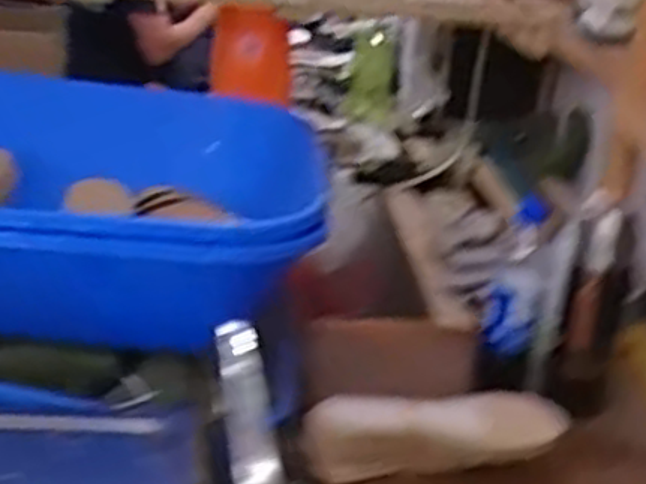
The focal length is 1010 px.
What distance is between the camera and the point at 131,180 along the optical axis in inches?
58.06

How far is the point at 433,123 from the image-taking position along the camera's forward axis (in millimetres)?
2276

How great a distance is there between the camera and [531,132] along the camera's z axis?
2.294m

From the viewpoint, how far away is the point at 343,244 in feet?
6.909

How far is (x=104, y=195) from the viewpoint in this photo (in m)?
1.244

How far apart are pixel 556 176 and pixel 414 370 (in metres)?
0.914

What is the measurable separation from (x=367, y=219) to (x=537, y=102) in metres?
0.521

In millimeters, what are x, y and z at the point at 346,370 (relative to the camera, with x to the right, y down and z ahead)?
(29, 157, 1238)

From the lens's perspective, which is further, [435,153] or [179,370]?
[435,153]

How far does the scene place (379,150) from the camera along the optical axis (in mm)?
2032

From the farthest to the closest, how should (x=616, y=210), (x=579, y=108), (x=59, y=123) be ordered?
(x=579, y=108)
(x=59, y=123)
(x=616, y=210)

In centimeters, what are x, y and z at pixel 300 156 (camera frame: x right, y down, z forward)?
(-3.3, -12.4, 146.4)

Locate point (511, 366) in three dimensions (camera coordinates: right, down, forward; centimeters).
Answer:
(21.4, 14.1, 117.1)

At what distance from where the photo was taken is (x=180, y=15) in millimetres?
2710

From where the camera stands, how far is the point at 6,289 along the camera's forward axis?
3.356 ft

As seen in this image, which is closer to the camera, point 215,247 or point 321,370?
point 215,247

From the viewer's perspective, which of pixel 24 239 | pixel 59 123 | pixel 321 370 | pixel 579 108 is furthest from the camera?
pixel 579 108

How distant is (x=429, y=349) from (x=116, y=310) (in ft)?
1.291

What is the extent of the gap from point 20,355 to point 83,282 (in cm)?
17.1

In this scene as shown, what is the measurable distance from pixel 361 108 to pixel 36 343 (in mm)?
1370

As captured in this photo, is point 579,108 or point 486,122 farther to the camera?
point 486,122

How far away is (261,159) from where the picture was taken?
1.477 m

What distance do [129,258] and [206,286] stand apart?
88 mm
